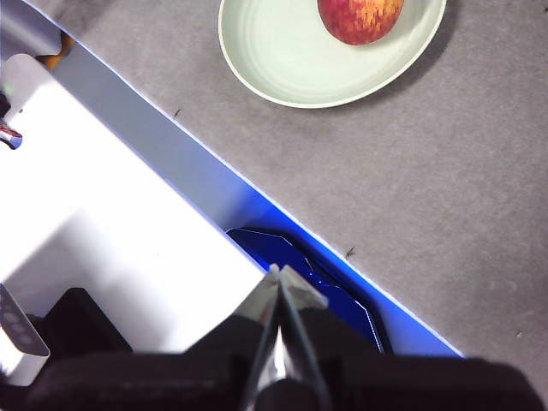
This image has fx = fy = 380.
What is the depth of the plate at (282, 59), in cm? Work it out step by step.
Physical size: about 17.3 cm
Edges: (223, 54), (420, 54)
Apparent size = 420 - 223 = 197 px
Distance from the camera = focal length * physical size / apparent size = 380 * 17.3 / 197 = 33.4 cm
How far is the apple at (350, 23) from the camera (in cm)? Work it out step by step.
Physical size: about 5.8 cm
Edges: (323, 23), (396, 23)
Apparent size = 396 - 323 = 73 px
Distance from the camera = focal length * physical size / apparent size = 380 * 5.8 / 73 = 30.2 cm
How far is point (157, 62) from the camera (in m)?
0.408
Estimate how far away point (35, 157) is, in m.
0.429
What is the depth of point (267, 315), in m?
0.098
